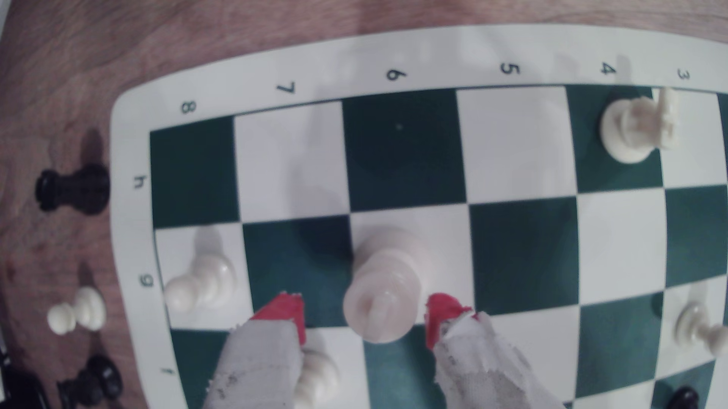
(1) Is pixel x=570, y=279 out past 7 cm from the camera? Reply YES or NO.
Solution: YES
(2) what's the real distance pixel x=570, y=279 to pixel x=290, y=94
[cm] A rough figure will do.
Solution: 11
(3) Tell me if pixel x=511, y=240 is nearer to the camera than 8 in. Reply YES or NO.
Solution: YES
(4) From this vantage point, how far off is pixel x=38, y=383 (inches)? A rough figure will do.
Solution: 7
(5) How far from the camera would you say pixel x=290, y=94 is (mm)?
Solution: 151
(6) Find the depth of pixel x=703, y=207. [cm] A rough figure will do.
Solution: 14
